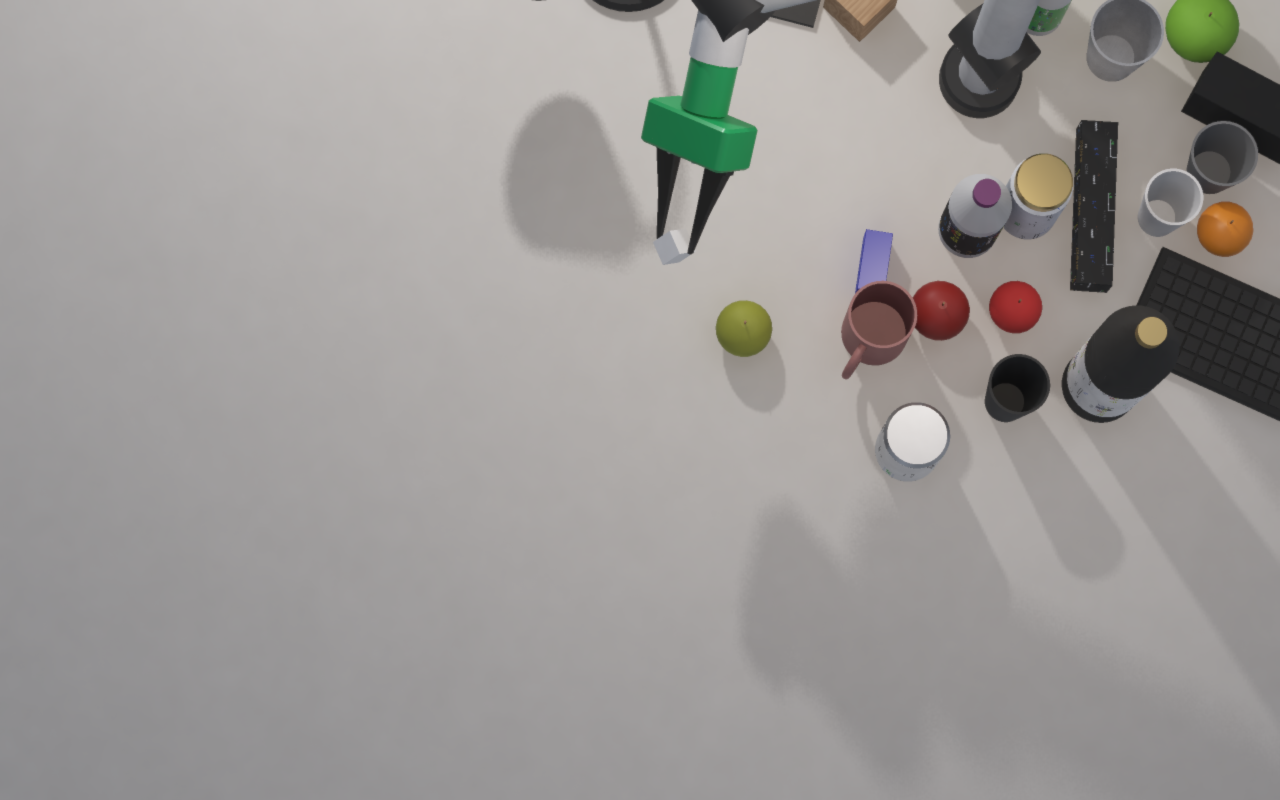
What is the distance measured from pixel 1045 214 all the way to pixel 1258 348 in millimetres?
307

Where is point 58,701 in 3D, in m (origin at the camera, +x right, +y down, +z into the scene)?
(-0.653, 0.339, 2.933)

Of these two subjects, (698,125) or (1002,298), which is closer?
(698,125)

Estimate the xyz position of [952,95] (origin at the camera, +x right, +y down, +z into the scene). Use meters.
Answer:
(0.362, -0.352, 3.022)

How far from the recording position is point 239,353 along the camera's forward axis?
300.3 centimetres

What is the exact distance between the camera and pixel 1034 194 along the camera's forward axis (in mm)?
2893

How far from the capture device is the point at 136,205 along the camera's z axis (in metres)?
3.03

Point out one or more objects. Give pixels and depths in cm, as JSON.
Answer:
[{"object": "bottle", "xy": [1120, 364], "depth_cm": 274.4}, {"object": "can", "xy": [912, 441], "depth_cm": 287.4}]

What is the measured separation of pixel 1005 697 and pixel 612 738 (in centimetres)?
44.4

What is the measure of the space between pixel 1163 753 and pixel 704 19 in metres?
0.98

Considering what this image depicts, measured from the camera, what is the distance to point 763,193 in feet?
9.96

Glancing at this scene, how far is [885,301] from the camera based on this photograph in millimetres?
2997

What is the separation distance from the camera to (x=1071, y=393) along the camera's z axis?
2950mm

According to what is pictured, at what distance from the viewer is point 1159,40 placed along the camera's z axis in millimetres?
2965

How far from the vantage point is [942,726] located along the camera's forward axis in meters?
2.93

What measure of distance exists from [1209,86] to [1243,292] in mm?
239

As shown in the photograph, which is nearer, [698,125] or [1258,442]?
[698,125]
